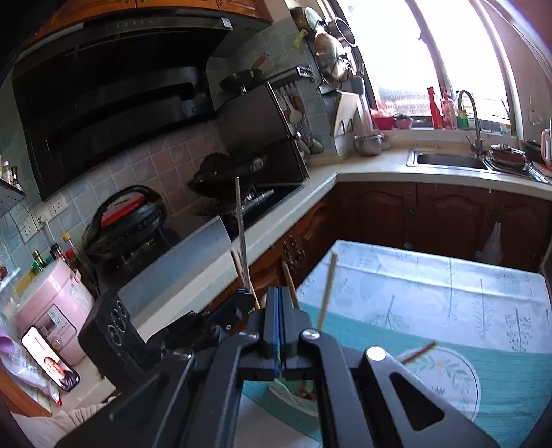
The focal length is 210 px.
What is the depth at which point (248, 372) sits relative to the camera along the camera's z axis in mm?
66

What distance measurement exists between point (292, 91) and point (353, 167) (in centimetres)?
49.5

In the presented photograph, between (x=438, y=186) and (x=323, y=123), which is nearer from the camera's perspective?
(x=438, y=186)

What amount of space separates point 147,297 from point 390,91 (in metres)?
1.718

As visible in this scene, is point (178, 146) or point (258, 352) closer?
point (258, 352)

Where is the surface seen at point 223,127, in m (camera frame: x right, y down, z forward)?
(-0.259, -0.539, 0.912)

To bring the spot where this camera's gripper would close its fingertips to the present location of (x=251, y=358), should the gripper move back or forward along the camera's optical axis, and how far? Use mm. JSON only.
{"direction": "back", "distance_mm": 59}

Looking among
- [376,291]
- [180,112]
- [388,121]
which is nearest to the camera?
[376,291]

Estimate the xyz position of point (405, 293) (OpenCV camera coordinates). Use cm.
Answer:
(24.6, 10.6, 33.9)

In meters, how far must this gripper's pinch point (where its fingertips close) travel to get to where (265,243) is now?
0.423

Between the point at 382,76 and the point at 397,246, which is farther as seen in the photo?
the point at 382,76

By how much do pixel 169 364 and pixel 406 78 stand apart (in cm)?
171.4

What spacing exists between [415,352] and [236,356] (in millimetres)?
312

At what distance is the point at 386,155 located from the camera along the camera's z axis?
2.912 ft

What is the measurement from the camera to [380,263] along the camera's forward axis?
0.429 metres

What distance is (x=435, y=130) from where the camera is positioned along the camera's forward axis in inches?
31.78

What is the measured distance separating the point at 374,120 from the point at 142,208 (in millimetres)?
1231

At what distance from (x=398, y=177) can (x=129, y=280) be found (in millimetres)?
848

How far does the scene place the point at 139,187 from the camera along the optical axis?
0.413m

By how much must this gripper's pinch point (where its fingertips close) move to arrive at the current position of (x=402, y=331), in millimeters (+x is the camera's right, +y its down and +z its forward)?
(205, 117, 147)

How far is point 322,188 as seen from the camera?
72.9 centimetres

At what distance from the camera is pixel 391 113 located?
1024 millimetres

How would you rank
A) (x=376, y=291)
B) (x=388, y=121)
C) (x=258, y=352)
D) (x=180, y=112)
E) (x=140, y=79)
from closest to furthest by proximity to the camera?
(x=258, y=352)
(x=376, y=291)
(x=140, y=79)
(x=180, y=112)
(x=388, y=121)

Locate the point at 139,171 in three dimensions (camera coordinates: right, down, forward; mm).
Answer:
(-538, -262, 677)

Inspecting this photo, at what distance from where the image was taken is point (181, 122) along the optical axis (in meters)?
0.759

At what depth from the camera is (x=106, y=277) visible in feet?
1.235

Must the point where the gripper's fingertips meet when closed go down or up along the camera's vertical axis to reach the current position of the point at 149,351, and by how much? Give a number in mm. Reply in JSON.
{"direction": "down", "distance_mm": 63}
